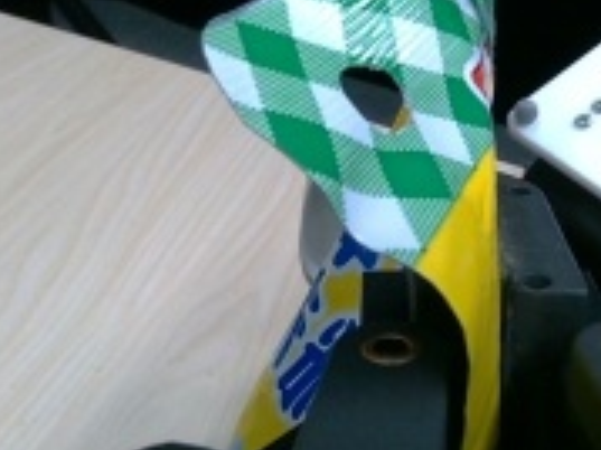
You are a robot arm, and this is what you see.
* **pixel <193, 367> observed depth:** 0.404 m
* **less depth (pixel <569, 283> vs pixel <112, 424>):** Pixel <569, 283>
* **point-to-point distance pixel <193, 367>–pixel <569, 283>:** 0.342 m
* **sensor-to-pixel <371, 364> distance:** 0.071 m
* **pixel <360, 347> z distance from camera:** 0.074 m
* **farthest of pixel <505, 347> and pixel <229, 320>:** Pixel <229, 320>
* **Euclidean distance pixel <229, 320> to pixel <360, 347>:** 0.360 m
